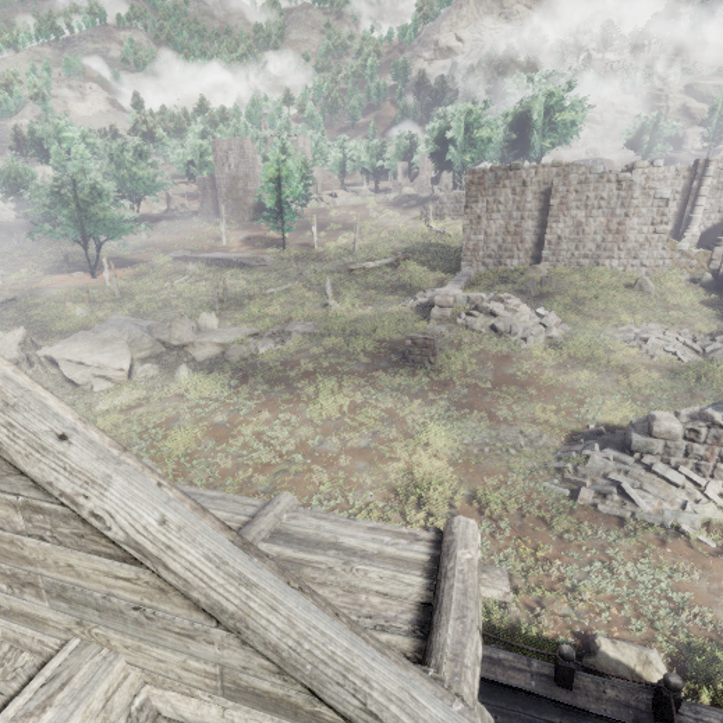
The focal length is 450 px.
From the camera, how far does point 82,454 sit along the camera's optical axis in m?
2.37

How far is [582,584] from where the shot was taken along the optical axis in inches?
368

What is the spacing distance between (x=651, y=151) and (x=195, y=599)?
292 ft

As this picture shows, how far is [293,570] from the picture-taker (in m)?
4.10

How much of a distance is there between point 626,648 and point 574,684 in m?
2.75

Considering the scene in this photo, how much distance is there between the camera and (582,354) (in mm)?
18903

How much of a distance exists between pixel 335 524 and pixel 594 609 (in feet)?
22.6

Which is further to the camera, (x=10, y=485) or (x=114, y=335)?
(x=114, y=335)

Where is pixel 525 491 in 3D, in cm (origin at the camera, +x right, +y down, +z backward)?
(442, 354, -1209)

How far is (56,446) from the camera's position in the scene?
235 centimetres

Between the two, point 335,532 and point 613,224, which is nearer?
point 335,532

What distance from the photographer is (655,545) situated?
1022 cm

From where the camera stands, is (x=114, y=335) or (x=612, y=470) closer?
(x=612, y=470)

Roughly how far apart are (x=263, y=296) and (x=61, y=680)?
2973 cm

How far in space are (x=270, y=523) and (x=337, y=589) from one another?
1297mm

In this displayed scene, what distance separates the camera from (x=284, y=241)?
49407 mm

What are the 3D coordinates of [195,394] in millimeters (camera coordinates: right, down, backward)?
(-6192, 1269, -16202)

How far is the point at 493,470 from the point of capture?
12.9 metres

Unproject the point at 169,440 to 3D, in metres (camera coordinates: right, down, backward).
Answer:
(-6.04, 2.50, -13.49)

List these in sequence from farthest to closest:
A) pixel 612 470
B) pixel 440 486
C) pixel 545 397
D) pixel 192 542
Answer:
pixel 545 397
pixel 612 470
pixel 440 486
pixel 192 542

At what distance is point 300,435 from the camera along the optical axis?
46.6 feet

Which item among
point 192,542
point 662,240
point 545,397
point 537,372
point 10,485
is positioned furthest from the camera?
point 662,240

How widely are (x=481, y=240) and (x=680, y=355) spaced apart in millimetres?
14883
